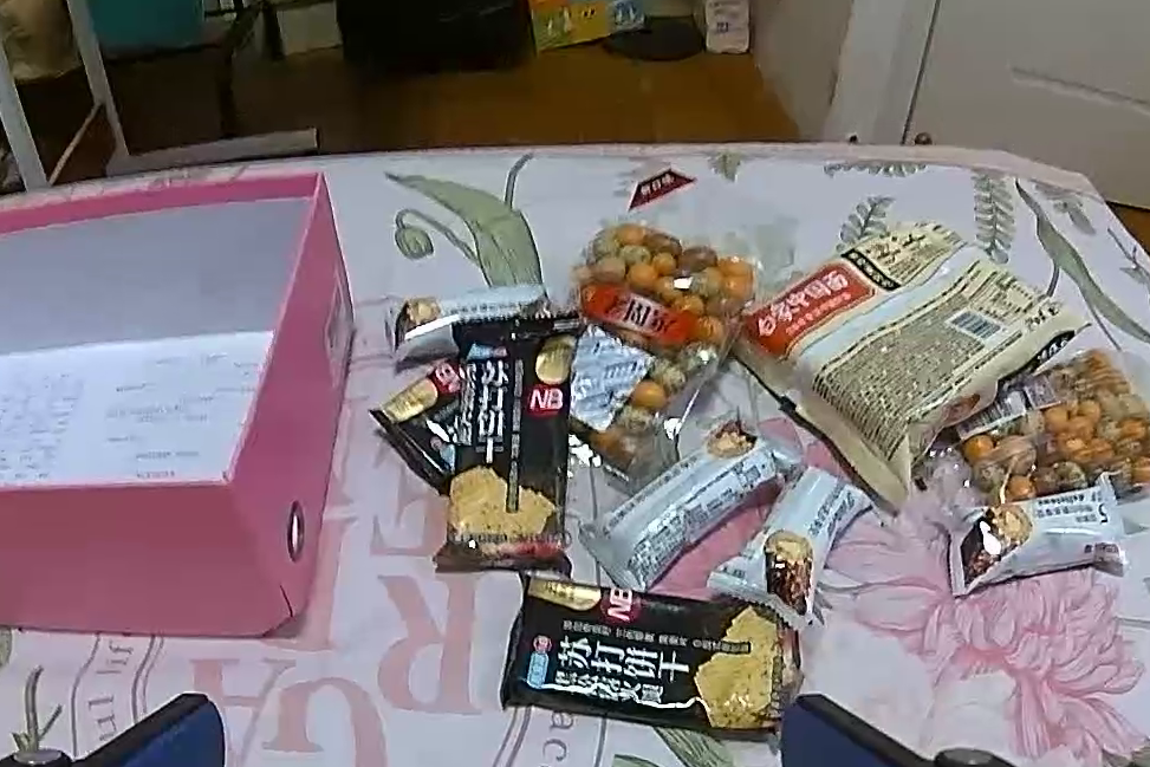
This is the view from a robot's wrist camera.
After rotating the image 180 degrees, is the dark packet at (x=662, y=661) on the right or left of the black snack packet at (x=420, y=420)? left
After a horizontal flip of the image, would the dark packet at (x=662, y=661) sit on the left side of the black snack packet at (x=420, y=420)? yes
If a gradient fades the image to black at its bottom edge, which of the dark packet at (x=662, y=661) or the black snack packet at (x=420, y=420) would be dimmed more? the dark packet
